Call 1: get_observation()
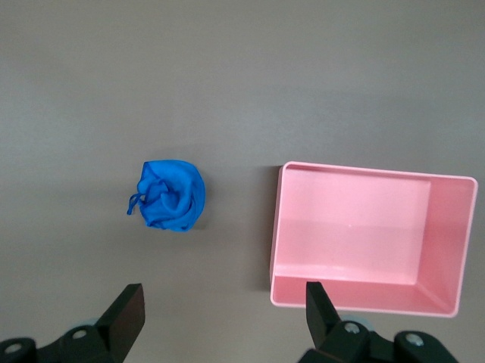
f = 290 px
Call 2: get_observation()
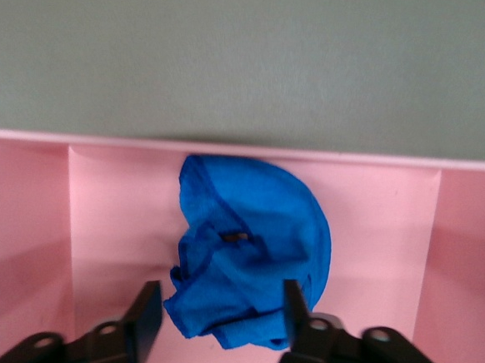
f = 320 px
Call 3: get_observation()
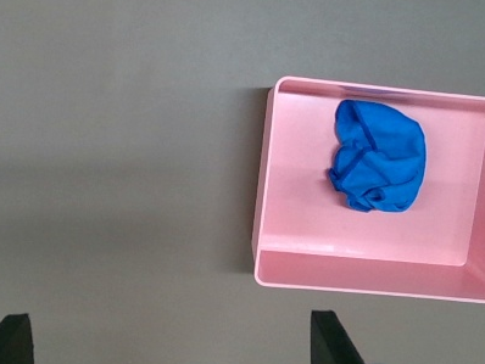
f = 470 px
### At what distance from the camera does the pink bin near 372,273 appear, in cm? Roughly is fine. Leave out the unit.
64

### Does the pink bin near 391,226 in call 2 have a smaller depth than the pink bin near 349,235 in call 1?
yes

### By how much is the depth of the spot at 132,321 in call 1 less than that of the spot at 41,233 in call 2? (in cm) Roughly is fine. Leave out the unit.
10

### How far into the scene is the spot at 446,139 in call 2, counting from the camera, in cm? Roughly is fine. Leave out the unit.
26

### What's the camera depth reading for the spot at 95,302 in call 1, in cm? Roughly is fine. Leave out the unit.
59

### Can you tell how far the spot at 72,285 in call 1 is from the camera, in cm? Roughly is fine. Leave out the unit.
58

